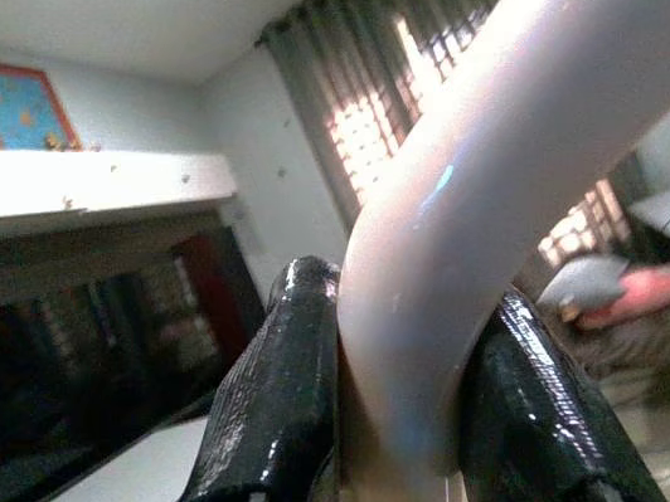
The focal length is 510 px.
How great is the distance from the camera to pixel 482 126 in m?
0.060

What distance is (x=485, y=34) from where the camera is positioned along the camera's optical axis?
0.212 feet

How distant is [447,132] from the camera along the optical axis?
62 millimetres

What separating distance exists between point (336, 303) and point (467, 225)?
23mm

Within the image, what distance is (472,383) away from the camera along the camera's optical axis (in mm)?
66

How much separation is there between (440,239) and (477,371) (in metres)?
0.018

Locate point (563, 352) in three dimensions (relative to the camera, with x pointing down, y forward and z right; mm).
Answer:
(13, 66, 30)

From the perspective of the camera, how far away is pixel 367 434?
0.070 m

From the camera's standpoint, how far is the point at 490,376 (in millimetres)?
62

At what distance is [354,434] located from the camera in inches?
2.81

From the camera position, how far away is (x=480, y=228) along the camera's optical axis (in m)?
0.060

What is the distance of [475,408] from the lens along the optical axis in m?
0.065

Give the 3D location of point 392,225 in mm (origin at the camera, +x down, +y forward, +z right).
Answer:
(-3, 65, 7)

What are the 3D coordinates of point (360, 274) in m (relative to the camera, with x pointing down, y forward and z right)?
(0.003, 0.068, 0.004)

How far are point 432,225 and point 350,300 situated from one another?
0.051 feet
